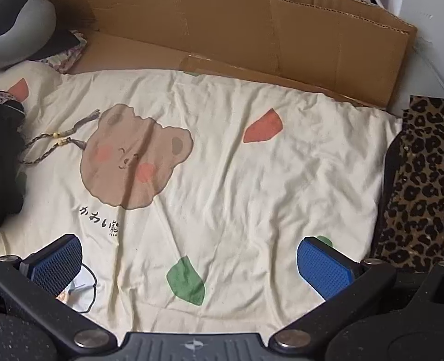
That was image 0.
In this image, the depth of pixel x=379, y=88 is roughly 546mm.
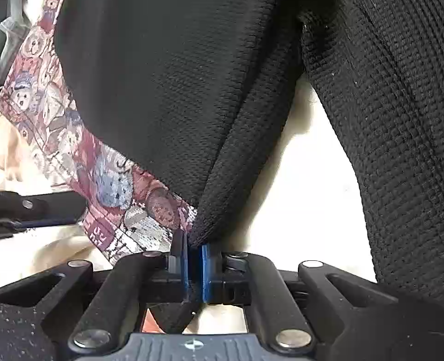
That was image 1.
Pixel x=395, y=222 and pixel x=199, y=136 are 94mm apart.
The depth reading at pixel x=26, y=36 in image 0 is 656mm.
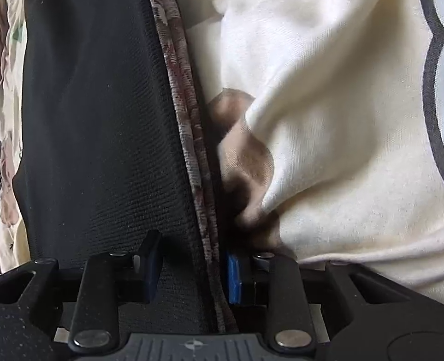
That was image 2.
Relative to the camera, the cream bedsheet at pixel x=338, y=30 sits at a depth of 86mm.
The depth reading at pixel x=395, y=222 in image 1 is 98mm.
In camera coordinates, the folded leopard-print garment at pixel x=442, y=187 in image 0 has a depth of 423mm.
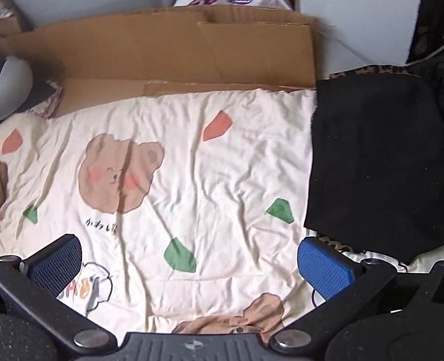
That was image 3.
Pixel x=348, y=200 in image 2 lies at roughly 102mm from the camera.
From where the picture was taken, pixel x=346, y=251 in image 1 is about 120mm away.
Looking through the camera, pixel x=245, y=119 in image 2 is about 113mm away.
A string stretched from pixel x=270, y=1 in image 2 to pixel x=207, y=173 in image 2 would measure 68mm.
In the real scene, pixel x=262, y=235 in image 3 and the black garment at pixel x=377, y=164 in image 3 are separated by 236mm, point to point.
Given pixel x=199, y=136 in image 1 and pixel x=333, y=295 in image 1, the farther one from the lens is pixel x=199, y=136 in image 1.
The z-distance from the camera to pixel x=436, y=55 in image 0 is 450mm.
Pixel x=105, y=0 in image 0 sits 695mm from the camera.
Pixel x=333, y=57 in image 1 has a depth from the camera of 121mm.
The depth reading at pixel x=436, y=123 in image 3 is 537mm.
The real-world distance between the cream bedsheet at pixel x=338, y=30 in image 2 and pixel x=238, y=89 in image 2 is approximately 46mm.
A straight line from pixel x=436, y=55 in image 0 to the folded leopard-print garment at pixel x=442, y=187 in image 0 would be 210mm long.
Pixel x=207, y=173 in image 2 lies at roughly 124mm from the camera.
